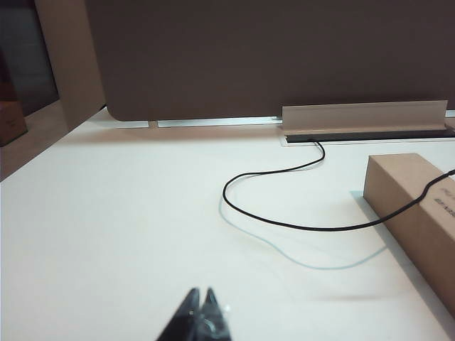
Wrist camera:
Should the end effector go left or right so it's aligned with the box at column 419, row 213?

right

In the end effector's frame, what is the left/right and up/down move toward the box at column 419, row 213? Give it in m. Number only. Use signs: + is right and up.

[0.194, -0.116]

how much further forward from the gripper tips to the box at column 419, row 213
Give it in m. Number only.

0.202

